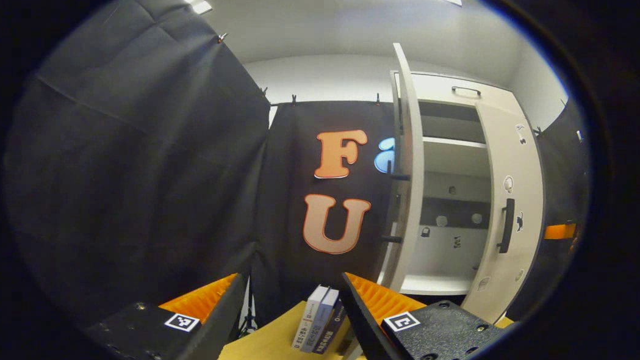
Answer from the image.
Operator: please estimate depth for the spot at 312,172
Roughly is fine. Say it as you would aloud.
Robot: Forty-one inches
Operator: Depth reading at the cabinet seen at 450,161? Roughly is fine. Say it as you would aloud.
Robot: Twenty-three inches
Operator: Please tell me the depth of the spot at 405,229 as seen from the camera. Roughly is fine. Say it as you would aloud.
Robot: Nine inches
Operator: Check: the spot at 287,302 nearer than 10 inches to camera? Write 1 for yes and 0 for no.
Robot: 0
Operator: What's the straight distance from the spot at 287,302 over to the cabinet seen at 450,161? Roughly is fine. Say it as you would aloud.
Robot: Forty-four inches
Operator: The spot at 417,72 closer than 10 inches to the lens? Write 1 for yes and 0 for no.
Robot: 0
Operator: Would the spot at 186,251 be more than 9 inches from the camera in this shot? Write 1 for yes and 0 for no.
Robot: 1
